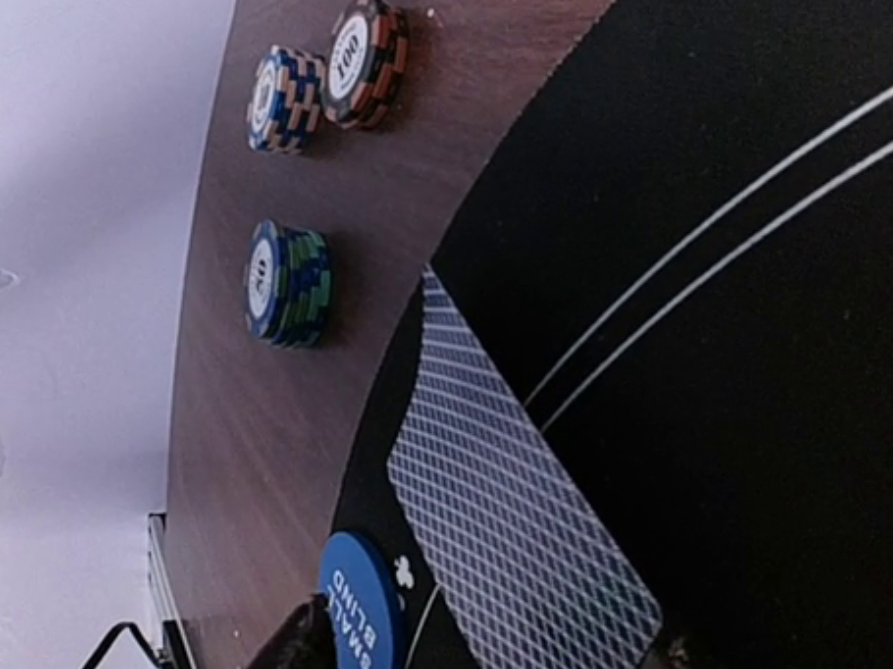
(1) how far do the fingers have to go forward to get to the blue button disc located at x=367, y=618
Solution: Approx. 4.8 centimetres
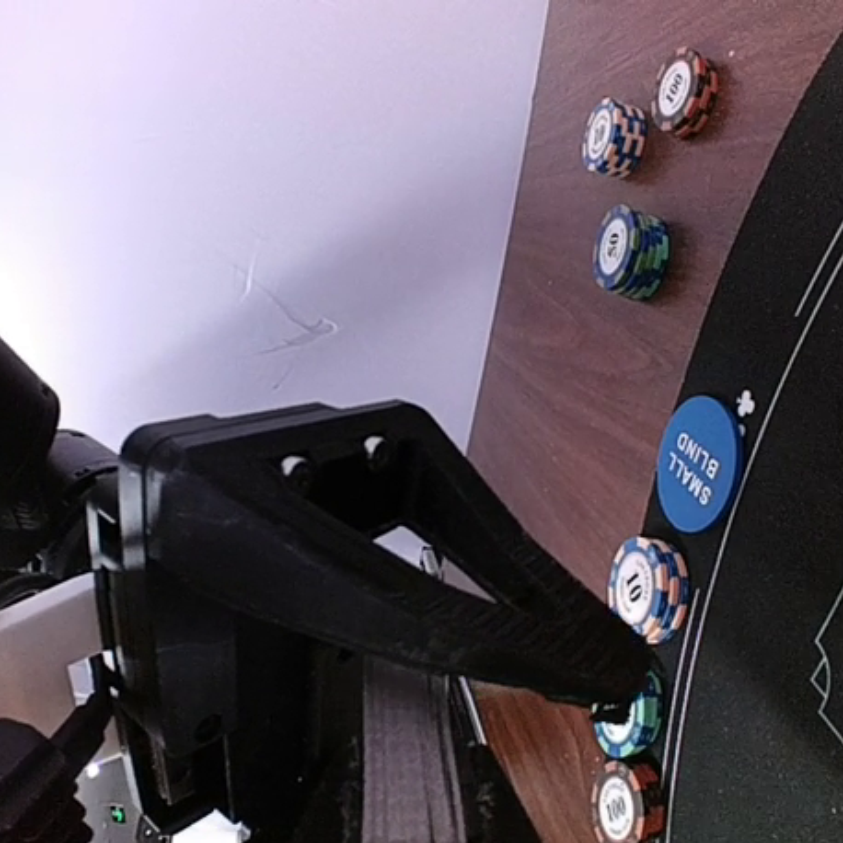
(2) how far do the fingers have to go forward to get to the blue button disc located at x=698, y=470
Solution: Approx. 12.0 centimetres
